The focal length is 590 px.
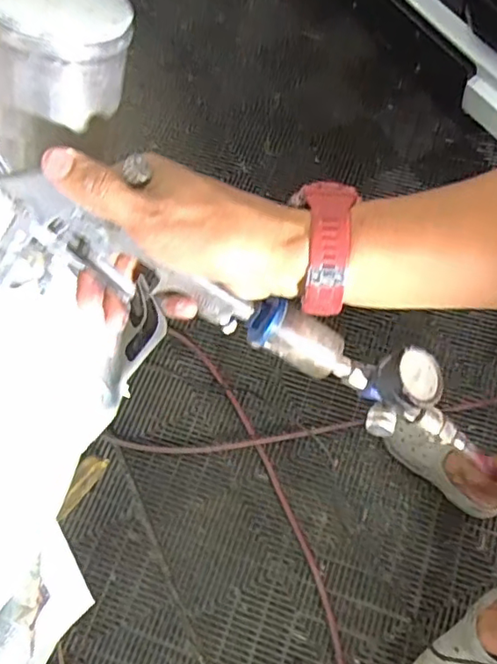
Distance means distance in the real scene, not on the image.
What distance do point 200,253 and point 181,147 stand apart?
1566mm

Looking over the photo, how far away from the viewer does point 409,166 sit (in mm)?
1815

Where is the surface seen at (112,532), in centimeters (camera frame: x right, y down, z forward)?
(-29.5, 43.6, 124.4)

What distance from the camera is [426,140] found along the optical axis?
1739mm

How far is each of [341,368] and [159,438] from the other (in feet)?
3.26

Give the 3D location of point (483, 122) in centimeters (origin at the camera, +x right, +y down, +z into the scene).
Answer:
(49.0, -43.6, 125.7)

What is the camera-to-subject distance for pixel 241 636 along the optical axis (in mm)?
1151

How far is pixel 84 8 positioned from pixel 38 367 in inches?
26.77

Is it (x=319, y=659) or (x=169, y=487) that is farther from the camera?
(x=169, y=487)

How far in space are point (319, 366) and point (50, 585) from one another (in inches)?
31.61

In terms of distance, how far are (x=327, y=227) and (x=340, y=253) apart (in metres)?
0.02

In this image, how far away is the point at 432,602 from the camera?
3.804 feet

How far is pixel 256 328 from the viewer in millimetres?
388

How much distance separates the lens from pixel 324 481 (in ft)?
4.13

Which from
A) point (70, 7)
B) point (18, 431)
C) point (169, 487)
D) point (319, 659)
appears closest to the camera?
point (70, 7)

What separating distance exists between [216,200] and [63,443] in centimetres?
74.4

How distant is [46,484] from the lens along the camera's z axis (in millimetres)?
934

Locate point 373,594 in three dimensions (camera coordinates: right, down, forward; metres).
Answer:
(0.256, 0.536, 1.171)

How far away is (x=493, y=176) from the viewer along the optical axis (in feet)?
1.11

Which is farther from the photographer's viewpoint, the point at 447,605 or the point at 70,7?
the point at 447,605

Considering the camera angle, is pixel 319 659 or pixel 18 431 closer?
pixel 18 431

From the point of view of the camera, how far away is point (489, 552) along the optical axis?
1.19m

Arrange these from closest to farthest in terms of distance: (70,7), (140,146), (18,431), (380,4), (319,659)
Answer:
(70,7), (18,431), (319,659), (380,4), (140,146)
